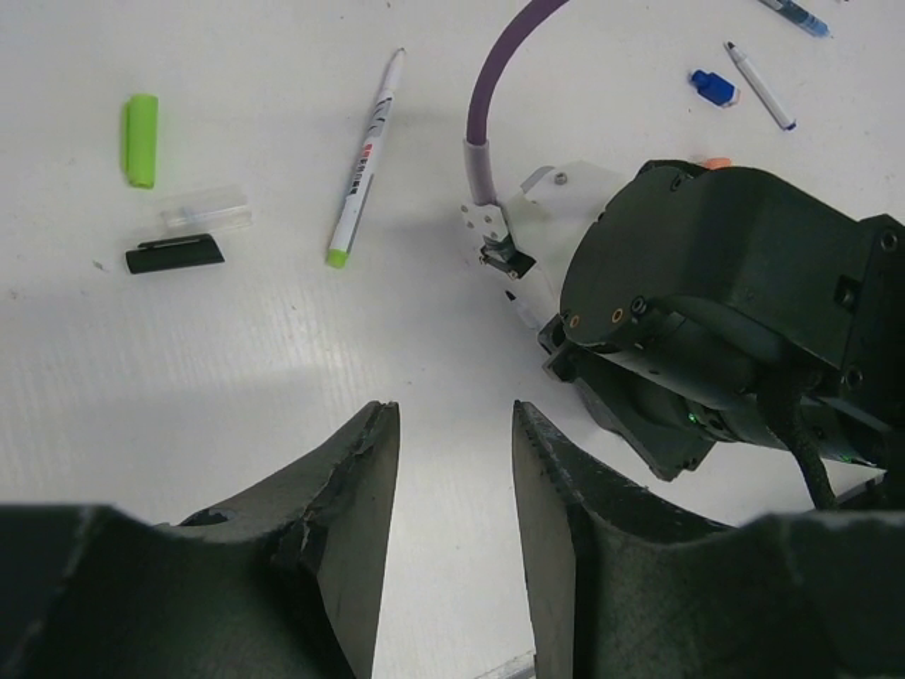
> Between the lime green cap at (x=139, y=144) and the image centre, which has the larger pixel x-coordinate, the centre or the object?
the centre
> Would the lime green cap at (x=139, y=144) be in the half of this photo touching the neighbouring image if the neighbour went on the left?
yes
